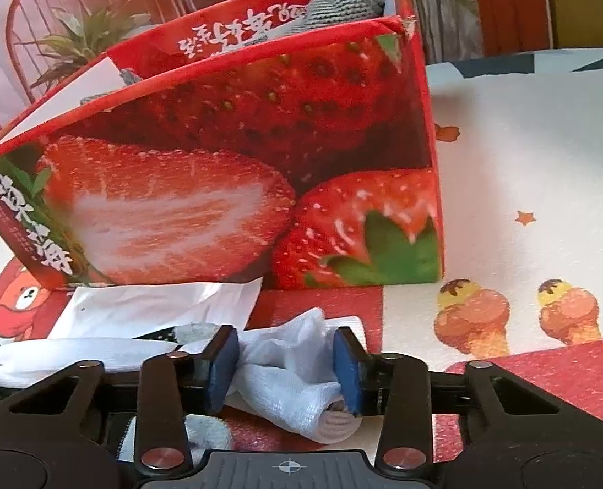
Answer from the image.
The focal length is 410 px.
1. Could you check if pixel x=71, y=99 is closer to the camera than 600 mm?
Yes
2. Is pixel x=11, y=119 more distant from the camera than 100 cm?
No
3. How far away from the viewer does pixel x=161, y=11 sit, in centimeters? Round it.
53 cm
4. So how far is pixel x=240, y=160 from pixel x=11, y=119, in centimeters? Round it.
84 cm
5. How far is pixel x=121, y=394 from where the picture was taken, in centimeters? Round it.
8 cm
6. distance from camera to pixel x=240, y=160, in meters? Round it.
0.17 m
